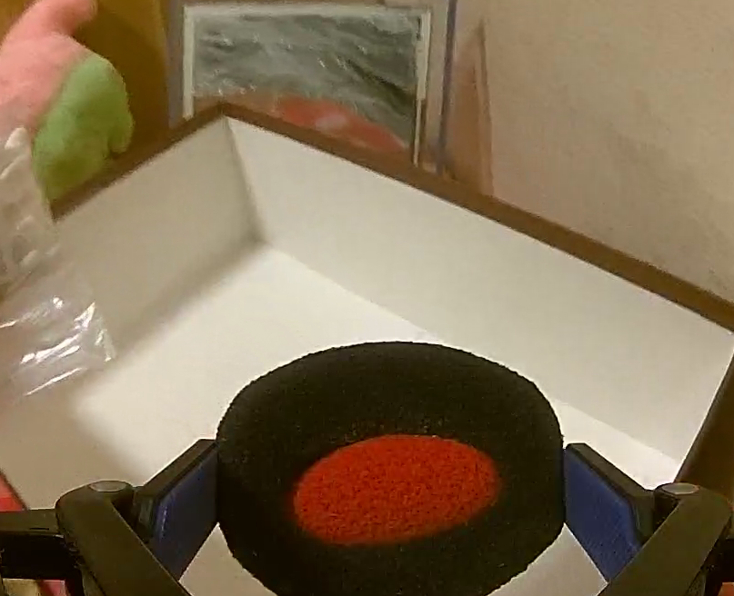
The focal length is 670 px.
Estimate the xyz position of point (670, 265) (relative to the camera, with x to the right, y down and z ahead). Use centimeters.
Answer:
(14.4, -1.5, 30.1)

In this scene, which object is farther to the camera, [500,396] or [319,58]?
[319,58]

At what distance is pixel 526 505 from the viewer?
13.0cm

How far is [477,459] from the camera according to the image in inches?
5.40

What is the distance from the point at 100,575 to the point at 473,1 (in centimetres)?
43.9

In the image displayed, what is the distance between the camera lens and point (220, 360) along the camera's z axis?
1.358ft

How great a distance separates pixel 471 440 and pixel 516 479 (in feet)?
0.042

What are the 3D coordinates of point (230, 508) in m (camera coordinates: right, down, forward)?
(-0.028, 0.042, 0.131)

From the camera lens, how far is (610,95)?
312 millimetres

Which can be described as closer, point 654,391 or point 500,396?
point 500,396

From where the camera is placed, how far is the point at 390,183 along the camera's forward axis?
353 millimetres

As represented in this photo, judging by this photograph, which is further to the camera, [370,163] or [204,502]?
[370,163]

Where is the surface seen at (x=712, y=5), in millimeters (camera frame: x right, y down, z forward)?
(134, -114, 223)

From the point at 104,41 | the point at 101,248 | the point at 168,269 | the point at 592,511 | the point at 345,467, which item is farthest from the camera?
the point at 104,41

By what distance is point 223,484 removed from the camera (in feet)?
0.433

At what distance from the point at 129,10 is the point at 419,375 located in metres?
0.506

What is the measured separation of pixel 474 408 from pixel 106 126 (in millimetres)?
442

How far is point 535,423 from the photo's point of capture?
13.8cm

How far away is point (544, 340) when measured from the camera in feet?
1.126

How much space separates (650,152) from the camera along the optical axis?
0.960 feet

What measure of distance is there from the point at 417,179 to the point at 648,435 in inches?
7.08

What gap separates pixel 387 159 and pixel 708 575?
0.303 meters

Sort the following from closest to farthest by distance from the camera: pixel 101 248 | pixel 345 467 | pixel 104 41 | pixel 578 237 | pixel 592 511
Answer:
pixel 592 511 → pixel 345 467 → pixel 578 237 → pixel 101 248 → pixel 104 41
